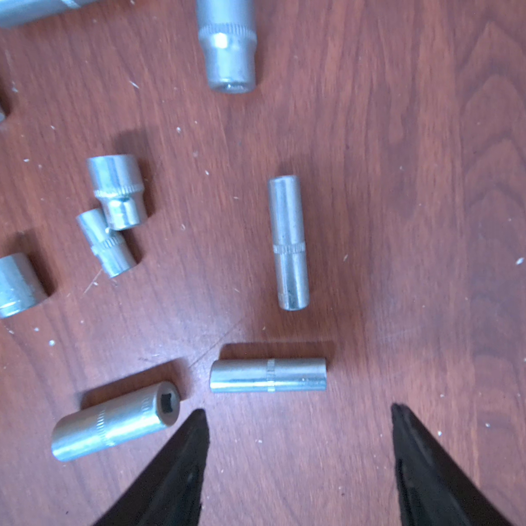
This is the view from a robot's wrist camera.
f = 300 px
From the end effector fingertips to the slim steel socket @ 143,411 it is 6.5 centimeters.
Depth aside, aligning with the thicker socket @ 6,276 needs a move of 10.9 centimeters left and 3.5 centimeters up.
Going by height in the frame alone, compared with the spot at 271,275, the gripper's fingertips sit lower.
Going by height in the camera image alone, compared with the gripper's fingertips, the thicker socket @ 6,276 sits higher.
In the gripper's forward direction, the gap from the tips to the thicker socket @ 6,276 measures 2.9 centimeters.
